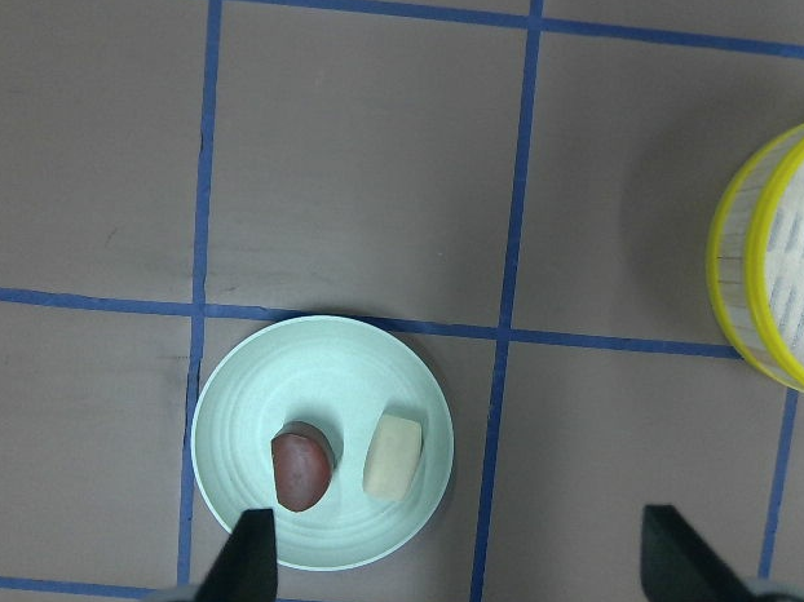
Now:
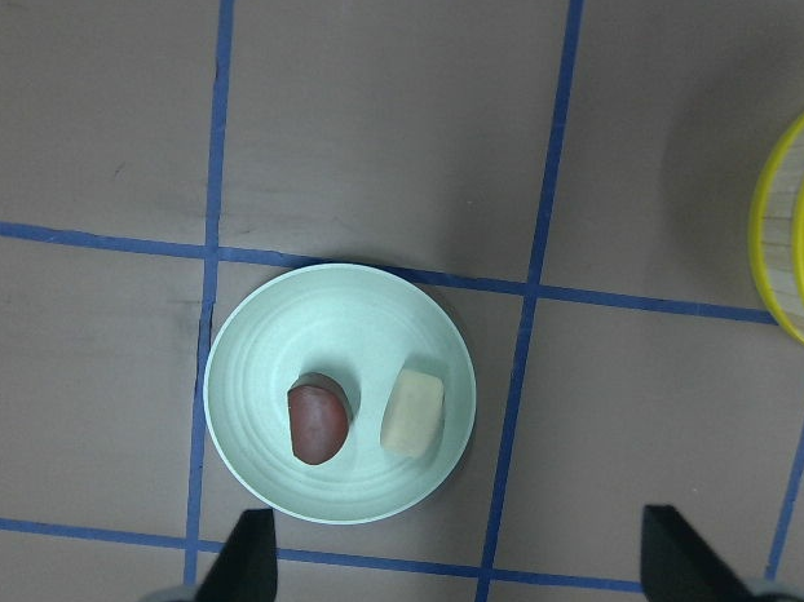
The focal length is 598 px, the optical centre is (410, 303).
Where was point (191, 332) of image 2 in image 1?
[180, 386]
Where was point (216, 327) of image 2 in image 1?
[203, 380]
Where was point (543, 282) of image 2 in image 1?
[514, 326]
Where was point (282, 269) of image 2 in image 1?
[265, 323]
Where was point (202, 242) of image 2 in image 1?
[189, 300]
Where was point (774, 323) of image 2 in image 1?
[738, 357]
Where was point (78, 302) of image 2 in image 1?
[72, 361]
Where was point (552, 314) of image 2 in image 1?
[524, 356]
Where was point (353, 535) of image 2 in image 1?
[341, 582]
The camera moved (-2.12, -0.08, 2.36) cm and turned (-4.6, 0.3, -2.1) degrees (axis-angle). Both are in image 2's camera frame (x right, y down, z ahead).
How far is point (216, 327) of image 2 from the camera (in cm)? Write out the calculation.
Match in image 1: (203, 380)
Lens distortion: small
Without the rotation = (203, 380) rotated by (4.6, -0.3, 2.1) degrees = (199, 324)
Shift in x = 199 - 216 = -17 px
Pixels from centre = 199 - 410 = -211 px
Depth = (focal length · move right - pixels from centre · move ahead) / shift = (598 · (-2.12) - (-211) · 2.36) / (-17) = (-1267.76 - (-497.96)) / (-17) = -769.8 / (-17) = 45.3 cm
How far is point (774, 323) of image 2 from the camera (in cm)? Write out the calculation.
Match in image 1: (738, 357)
Lens distortion: small
Without the rotation = (738, 357) rotated by (4.6, -0.3, 2.1) degrees = (731, 321)
Shift in x = 731 - 774 = -43 px
Pixels from centre = 731 - 410 = 321 px
Depth = (focal length · move right - pixels from centre · move ahead) / shift = (598 · (-2.12) - 321 · 2.36) / (-43) = (-1267.76 - 757.56) / (-43) = -2025.32 / (-43) = 47.1 cm
